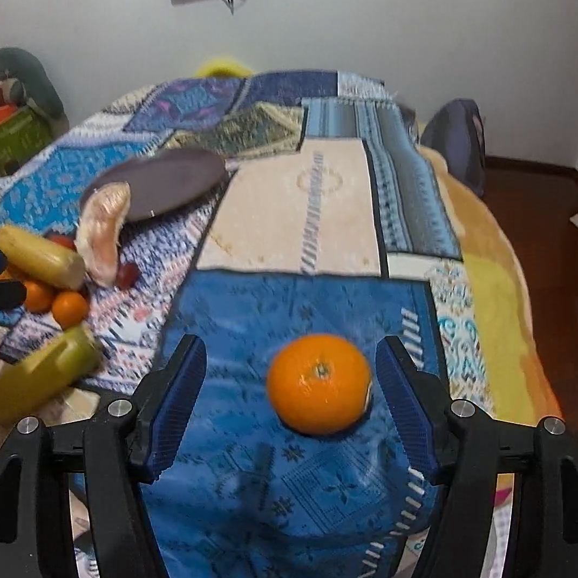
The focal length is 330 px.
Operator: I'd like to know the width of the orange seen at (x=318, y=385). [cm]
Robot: About 6 cm across.
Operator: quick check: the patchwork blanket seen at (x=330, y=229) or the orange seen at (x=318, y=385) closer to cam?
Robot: The orange is closer.
